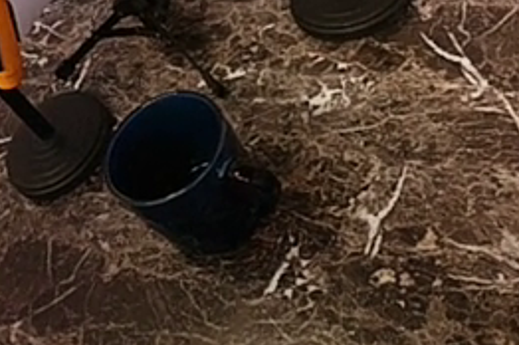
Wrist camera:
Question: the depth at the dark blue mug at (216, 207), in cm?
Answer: 42.6

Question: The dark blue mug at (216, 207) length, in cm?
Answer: 11.6

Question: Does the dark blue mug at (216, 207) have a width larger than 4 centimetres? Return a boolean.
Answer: True

